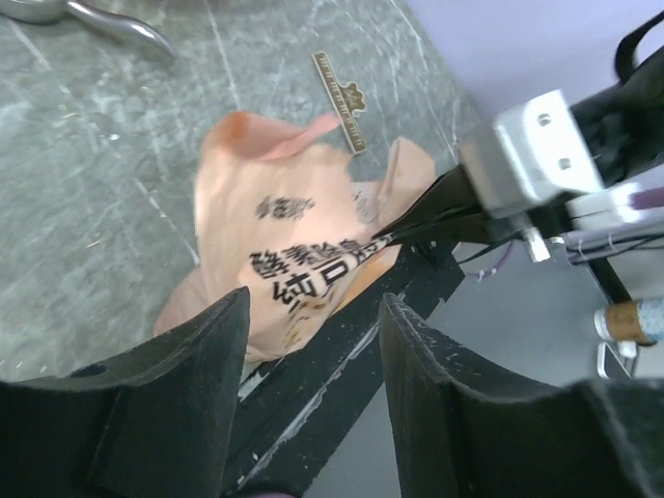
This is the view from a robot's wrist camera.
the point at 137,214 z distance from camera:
14.6 inches
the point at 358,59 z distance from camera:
23.7 inches
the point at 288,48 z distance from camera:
20.8 inches
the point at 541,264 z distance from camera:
28.7 inches
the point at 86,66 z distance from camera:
14.9 inches
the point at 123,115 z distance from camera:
15.2 inches
